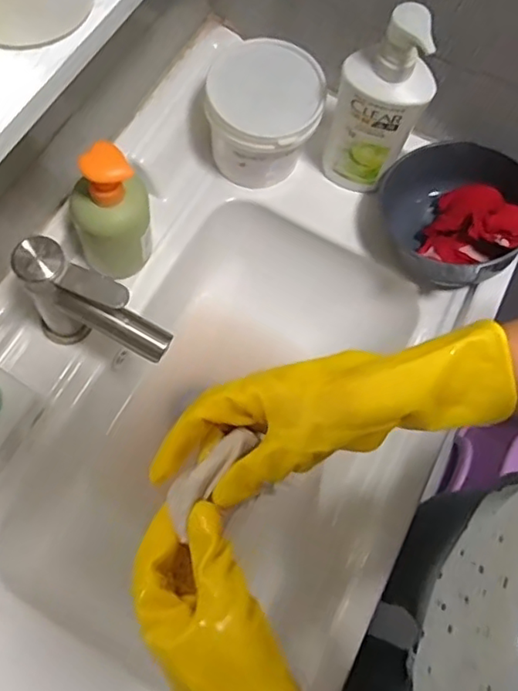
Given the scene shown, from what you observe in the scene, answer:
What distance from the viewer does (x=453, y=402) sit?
1.328 ft

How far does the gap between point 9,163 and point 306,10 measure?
0.368 meters

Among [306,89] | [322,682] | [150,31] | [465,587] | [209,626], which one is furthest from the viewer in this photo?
[150,31]

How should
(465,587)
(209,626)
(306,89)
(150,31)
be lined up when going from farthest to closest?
(150,31) → (306,89) → (465,587) → (209,626)

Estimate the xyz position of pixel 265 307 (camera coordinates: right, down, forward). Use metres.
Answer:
(0.008, -0.052, 0.761)

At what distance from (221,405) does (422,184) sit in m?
0.419

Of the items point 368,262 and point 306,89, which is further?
point 368,262

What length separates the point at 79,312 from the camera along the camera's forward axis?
1.678ft

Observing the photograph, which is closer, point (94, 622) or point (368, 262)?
point (94, 622)

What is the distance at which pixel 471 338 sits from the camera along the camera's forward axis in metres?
0.391

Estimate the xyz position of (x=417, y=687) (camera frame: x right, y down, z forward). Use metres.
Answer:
(0.117, 0.250, 0.487)

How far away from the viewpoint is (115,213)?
1.746 feet

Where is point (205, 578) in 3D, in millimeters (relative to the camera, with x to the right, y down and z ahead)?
(-32, 135, 374)

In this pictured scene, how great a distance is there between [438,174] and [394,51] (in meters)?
0.200

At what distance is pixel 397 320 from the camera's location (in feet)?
2.308

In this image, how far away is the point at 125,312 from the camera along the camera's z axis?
514 millimetres

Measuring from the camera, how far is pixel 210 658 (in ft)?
1.167

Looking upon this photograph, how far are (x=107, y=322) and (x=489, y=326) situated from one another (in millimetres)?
306

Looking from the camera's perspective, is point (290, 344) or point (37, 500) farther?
point (290, 344)

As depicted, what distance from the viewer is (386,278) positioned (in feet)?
2.271

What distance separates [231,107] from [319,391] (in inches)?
12.98

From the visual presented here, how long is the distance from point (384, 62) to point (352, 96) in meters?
0.046

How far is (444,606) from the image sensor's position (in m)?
0.485
